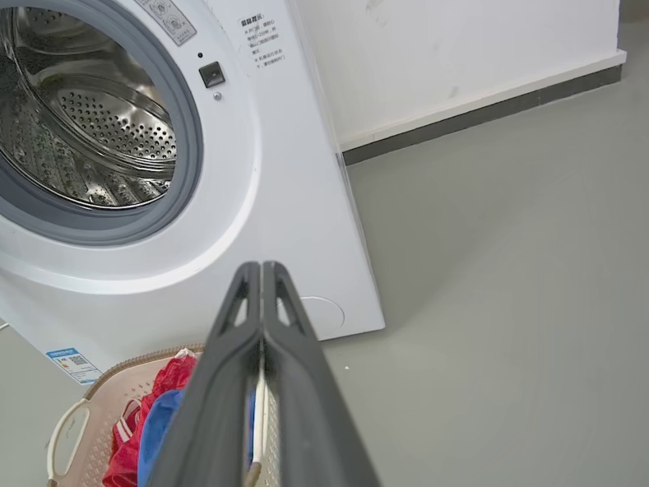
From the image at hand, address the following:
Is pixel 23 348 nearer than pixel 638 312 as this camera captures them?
No

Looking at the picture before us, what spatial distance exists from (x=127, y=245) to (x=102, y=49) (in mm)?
438

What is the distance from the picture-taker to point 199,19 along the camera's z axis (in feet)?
1.27

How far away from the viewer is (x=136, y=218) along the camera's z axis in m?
0.55

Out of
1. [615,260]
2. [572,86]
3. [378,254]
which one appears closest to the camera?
[615,260]

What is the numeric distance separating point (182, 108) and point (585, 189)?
2.509 feet

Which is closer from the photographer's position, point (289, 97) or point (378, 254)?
point (289, 97)

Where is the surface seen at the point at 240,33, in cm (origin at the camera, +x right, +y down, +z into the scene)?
(-8.0, -20.2, 38.3)

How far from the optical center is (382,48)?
975mm

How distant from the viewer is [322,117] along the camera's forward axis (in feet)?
1.47

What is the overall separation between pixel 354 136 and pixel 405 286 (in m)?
0.48

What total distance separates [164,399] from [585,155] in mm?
933

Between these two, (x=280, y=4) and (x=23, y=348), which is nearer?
(x=280, y=4)

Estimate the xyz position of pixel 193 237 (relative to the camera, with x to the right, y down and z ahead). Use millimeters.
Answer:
(-184, -9, 553)

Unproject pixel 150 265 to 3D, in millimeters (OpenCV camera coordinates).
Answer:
(-260, 32, 578)

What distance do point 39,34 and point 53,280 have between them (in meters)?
0.50

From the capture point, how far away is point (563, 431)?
1.780 ft

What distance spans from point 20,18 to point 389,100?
2.680 ft

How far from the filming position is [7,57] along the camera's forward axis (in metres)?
0.68

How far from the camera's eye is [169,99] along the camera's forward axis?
1.417 ft

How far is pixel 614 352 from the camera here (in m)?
0.60

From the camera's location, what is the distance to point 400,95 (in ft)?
3.43

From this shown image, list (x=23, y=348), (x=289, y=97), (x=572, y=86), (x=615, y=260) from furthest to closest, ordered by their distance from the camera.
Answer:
(x=572, y=86) > (x=23, y=348) > (x=615, y=260) > (x=289, y=97)
